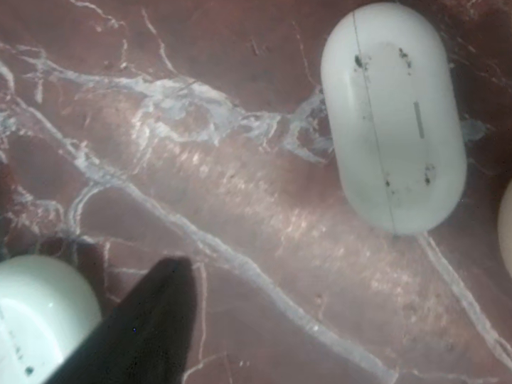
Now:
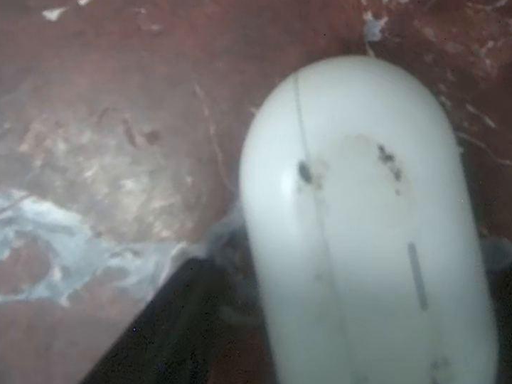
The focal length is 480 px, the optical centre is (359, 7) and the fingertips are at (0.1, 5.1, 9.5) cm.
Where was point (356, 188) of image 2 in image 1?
[386, 71]
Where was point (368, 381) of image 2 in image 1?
[390, 174]
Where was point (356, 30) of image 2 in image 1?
out of view
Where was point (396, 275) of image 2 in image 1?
[407, 119]
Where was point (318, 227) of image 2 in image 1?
[364, 91]
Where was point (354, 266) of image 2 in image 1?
[384, 113]
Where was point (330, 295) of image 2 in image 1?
[370, 128]
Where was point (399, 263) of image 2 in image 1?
[409, 112]
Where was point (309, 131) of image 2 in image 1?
[361, 40]
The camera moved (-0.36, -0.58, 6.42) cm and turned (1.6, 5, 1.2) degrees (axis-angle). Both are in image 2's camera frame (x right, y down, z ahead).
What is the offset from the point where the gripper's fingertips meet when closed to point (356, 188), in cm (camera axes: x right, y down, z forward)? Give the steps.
In image 1: (386, 71)
Lens distortion: small
Without the rotation = (386, 71) rotated by (-1.6, -5, -1.2) degrees = (346, 84)
Parallax in y = 84 - 188 = -104 px
Pixels from centre = 84 - 7 = 77 px
Depth = (focal length * move down - pixels from centre * move ahead) / parallax = (480 * (-0.58) - 77 * 6.42) / (-104) = (-278.4 - 494.34) / (-104) = -772.74 / (-104) = 7.4 cm
Right of the camera ≈ 0.0 cm
Down from the camera ≈ 2.6 cm
From the fingertips = (right, down, depth) - fingertips = (0.0, 2.6, 7.4) - (0.1, 5.1, 9.5) = (-0.1, -2.5, -2.1) cm
Between the fingers? no
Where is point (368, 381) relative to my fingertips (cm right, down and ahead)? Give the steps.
In image 1: (390, 174)
Lens distortion: small
Without the rotation = (390, 174) rotated by (-1.6, -5, -1.2) degrees = (352, 189)
Parallax in y = 189 - 381 = -192 px
Pixels from centre = 189 - 7 = 182 px
Depth = (focal length * move down - pixels from centre * move ahead) / parallax = (480 * (-0.58) - 182 * 6.42) / (-192) = (-278.4 - 1168.44) / (-192) = -1446.84 / (-192) = 7.5 cm
Right of the camera ≈ 0.2 cm
Down from the camera ≈ 5.5 cm
From the fingertips = (right, down, depth) - fingertips = (0.2, 5.5, 7.5) - (0.1, 5.1, 9.5) = (0.1, 0.4, -2.0) cm
Between the fingers? yes
